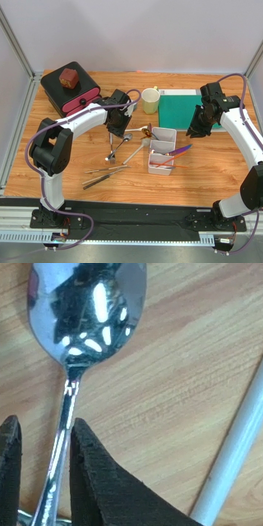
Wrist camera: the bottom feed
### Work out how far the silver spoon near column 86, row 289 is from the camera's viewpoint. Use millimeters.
153

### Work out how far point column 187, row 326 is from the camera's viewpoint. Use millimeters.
186

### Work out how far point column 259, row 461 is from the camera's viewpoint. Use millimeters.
228

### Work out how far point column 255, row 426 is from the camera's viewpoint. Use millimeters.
211

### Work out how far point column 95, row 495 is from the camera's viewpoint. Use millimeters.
92

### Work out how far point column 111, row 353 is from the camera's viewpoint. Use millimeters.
169

